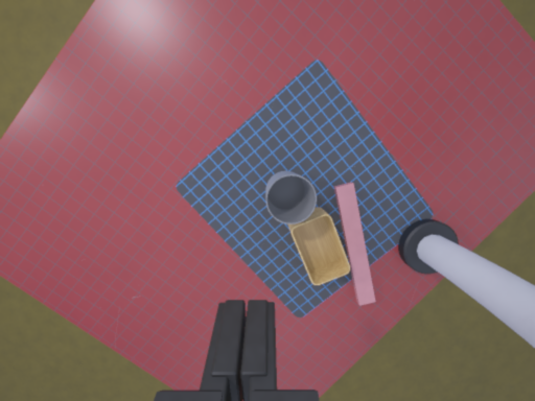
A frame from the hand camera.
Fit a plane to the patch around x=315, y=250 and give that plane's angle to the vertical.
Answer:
90 deg
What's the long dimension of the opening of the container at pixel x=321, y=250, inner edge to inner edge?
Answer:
10 cm
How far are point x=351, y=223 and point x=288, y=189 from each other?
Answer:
11 cm
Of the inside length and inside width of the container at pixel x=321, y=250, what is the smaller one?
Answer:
6 cm
